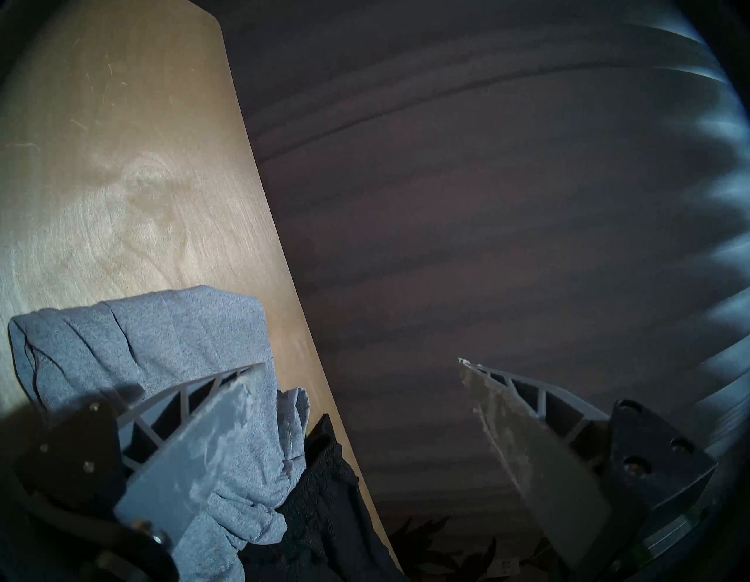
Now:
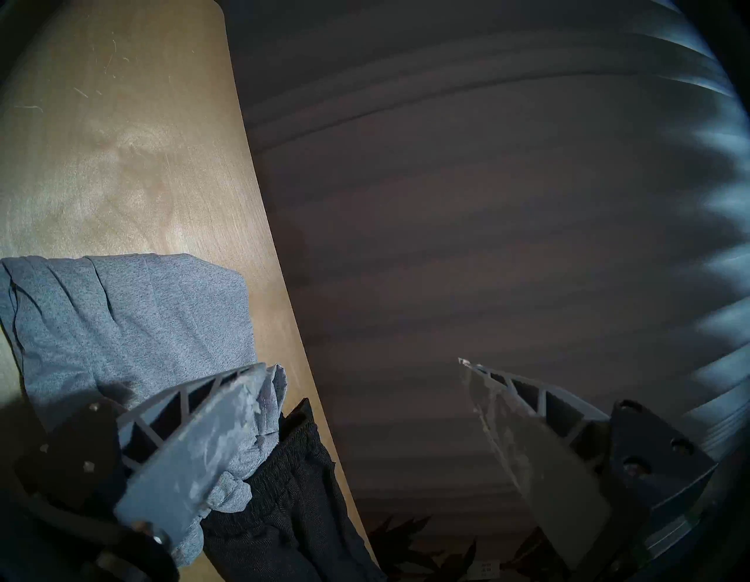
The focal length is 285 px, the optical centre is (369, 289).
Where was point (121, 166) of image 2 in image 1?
[129, 199]
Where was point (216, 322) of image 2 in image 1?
[237, 351]
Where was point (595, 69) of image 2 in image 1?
[596, 62]
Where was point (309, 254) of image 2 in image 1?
[317, 262]
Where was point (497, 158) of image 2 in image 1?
[502, 157]
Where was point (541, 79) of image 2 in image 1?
[543, 75]
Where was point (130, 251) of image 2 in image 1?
[147, 289]
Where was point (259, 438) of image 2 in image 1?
[286, 463]
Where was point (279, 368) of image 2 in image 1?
[301, 390]
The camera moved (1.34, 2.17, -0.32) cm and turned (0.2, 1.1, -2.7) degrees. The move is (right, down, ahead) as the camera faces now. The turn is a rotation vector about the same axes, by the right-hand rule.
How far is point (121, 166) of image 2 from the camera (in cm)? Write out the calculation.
Same point in image 1: (129, 199)
Lens distortion: too large to triangulate
Depth by eye ~ 19.7 cm
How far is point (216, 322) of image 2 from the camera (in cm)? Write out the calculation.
Same point in image 1: (237, 351)
Lens distortion: small
With the camera's turn undone = (237, 351) rotated by (-0.2, -1.1, 2.7) degrees = (227, 346)
Disparity in y = 346 - 322 = 24 px
Pixels from centre = 346 - 289 = 57 px
Depth = (focal length * move down - pixels from centre * move ahead) / disparity = (285 * 2.17 - 57 * (-0.32)) / 24 = (618.45 - (-18.24)) / 24 = 636.69 / 24 = 26.5 cm
